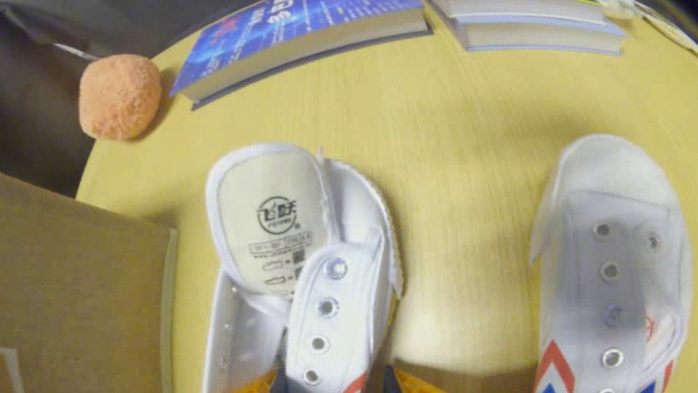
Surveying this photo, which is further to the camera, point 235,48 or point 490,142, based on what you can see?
point 235,48

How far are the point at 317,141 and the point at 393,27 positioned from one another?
0.141 metres

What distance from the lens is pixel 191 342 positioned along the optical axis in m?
0.201

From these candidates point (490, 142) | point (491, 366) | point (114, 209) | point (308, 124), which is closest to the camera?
point (491, 366)

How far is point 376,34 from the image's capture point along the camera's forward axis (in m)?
0.243

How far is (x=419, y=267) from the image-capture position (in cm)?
16.5

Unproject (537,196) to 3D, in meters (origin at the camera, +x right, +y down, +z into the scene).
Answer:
(0.105, -0.005, 0.155)

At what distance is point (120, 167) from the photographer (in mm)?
344

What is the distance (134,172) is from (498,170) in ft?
1.227

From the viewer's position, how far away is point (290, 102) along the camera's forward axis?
0.253m

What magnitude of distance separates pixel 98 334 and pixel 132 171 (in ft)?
0.793

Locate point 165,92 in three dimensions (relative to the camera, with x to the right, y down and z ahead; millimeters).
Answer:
(-249, -183, 369)

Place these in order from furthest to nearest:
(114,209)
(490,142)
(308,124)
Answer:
(114,209)
(308,124)
(490,142)

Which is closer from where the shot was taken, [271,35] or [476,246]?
[476,246]

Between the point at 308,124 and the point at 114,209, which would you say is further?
the point at 114,209

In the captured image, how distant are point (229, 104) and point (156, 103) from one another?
0.440 feet

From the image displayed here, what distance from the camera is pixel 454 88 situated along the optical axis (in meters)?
0.202

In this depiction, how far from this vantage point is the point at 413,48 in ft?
0.764

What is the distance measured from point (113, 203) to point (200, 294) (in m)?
0.228

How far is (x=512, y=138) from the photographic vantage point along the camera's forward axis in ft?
0.570

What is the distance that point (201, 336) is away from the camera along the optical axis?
199mm

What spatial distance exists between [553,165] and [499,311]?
0.335 feet

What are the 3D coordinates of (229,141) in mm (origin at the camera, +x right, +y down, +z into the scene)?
(-103, -60, 262)
